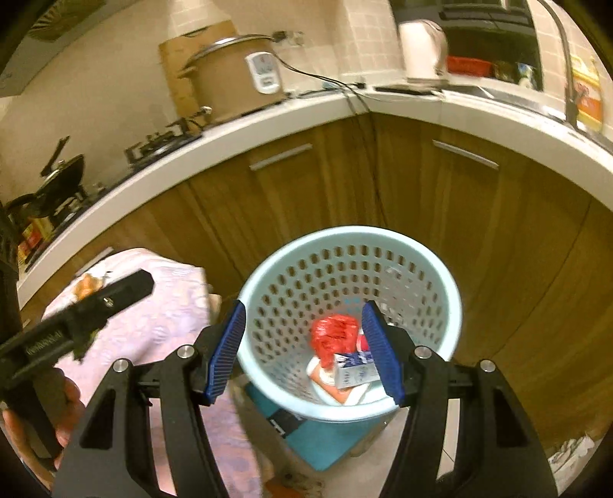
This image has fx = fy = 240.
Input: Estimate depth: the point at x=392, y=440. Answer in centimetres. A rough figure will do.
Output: It's 56 cm away.
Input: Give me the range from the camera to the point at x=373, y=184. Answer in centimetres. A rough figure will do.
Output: Depth: 59 cm.
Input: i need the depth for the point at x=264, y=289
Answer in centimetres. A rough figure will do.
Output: Somewhere near 33 cm.
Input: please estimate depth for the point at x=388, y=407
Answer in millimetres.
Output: Somewhere near 160 mm.
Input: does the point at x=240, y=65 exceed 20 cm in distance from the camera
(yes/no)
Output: yes
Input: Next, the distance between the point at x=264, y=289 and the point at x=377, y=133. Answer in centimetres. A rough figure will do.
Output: They're about 44 cm apart.
